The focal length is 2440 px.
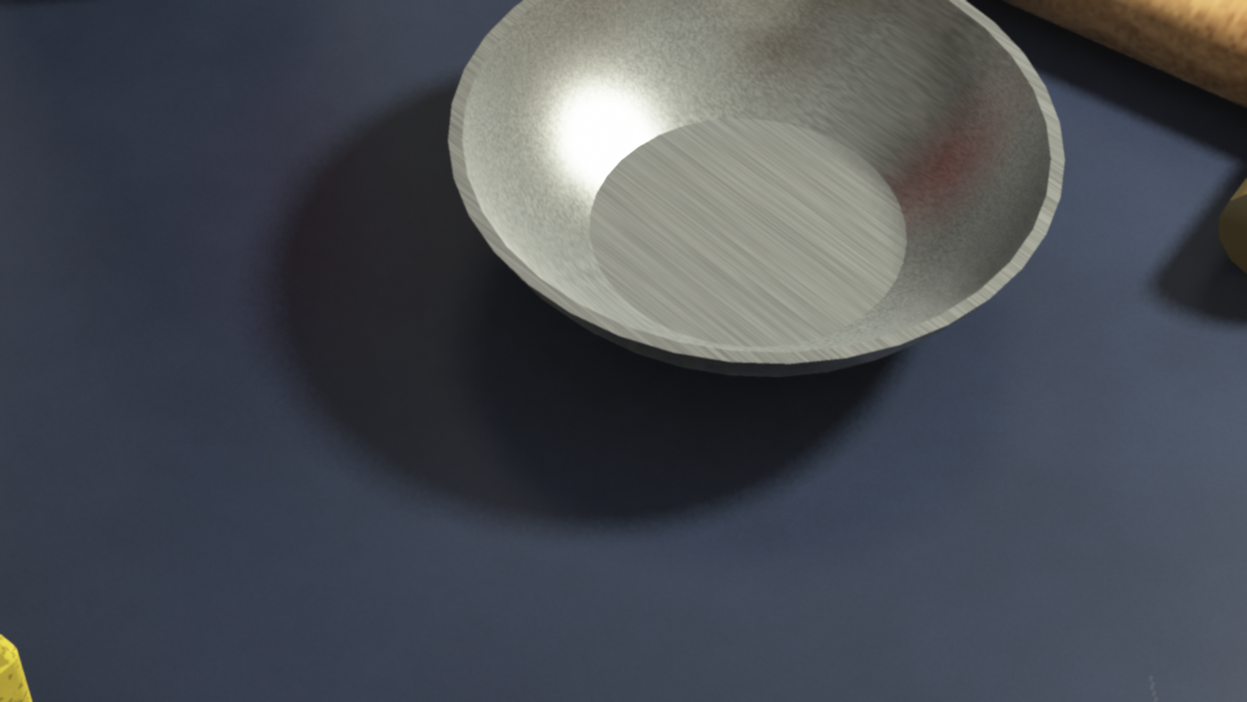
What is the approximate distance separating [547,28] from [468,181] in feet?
0.19

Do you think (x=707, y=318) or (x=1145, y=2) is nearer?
(x=707, y=318)

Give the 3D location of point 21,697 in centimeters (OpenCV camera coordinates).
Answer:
(-11.0, 6.3, 44.7)

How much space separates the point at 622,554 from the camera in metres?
0.50

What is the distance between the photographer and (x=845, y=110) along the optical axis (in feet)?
1.89

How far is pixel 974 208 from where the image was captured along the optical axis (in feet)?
1.79

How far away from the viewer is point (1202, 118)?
1.932 ft

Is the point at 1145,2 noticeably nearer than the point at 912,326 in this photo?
No

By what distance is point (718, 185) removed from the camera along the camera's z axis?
56.5 centimetres

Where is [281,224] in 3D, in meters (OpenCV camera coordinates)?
(-0.078, -0.029, 0.559)

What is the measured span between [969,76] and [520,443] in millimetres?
137

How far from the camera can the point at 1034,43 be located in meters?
0.61

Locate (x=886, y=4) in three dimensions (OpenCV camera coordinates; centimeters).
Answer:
(6.2, -8.1, 57.2)

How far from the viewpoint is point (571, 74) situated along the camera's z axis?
567 mm

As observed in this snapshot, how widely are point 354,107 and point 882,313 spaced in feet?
0.46

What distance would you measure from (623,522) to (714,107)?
0.12 meters

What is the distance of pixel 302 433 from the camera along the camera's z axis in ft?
1.70

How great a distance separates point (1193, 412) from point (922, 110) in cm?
9.6

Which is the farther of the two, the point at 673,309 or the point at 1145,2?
the point at 1145,2

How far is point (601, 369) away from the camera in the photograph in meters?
0.53
